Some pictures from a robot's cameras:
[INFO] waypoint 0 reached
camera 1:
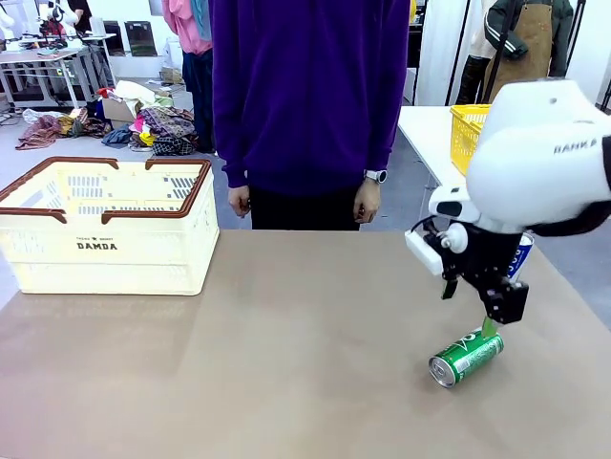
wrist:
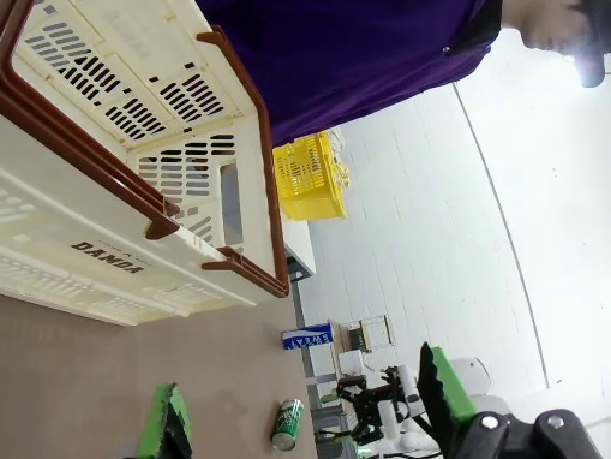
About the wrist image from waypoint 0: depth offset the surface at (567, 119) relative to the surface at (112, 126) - 330.4 centimetres.
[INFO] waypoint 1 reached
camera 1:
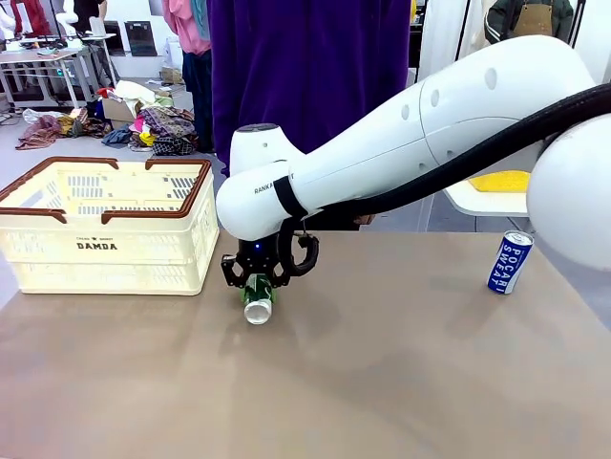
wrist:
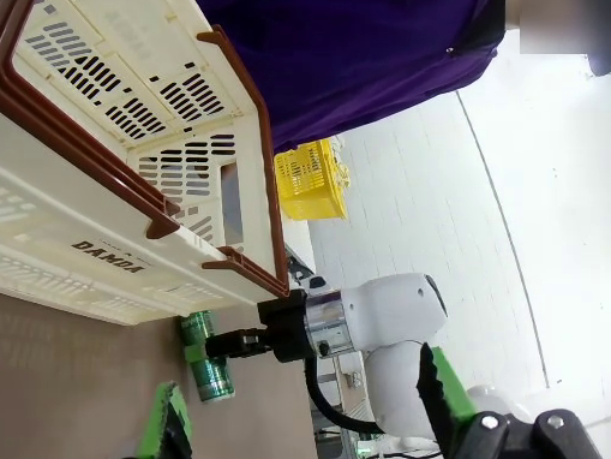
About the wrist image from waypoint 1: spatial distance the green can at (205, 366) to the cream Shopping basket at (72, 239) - 36.0 centimetres.
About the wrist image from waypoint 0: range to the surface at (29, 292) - 30.7 centimetres.
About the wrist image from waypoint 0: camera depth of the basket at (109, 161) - 18.0 centimetres.
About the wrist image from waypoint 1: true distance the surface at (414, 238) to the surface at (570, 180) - 168.7 centimetres.
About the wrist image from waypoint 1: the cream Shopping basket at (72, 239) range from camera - 23.6 centimetres.
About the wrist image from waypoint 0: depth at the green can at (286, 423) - 82.7 centimetres.
